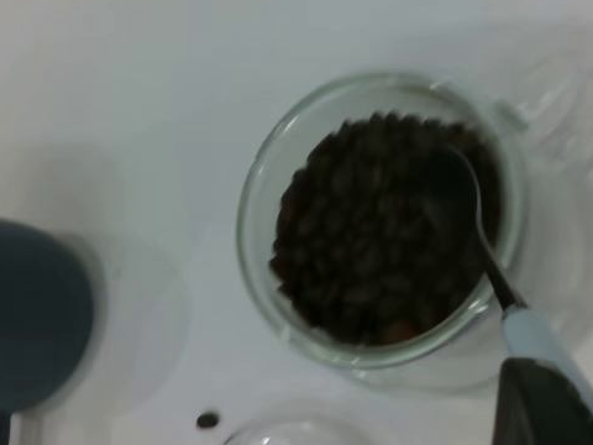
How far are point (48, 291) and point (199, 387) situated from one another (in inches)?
3.14

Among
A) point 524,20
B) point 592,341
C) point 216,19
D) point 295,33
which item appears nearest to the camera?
point 592,341

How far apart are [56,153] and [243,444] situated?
0.195m

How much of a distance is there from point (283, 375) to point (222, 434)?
3.5cm

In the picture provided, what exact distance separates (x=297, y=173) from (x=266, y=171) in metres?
0.011

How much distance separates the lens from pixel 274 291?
22.8 centimetres

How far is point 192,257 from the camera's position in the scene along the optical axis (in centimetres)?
33.5

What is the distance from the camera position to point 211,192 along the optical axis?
339 mm

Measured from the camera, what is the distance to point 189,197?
0.345 meters

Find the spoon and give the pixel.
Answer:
(505, 292)

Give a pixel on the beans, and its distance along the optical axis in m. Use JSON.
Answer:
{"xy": [389, 221], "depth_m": 0.220}

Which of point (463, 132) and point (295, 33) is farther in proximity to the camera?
point (295, 33)

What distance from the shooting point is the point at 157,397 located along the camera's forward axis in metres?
0.324

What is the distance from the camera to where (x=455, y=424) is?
25.8 cm

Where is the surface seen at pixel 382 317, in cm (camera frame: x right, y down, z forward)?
(2.4, 2.6, 20.8)

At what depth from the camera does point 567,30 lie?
274mm

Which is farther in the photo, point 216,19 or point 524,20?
point 216,19

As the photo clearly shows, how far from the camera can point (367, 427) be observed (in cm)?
27.3

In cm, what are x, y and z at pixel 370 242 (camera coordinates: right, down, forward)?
(2.2, 0.6, 22.1)
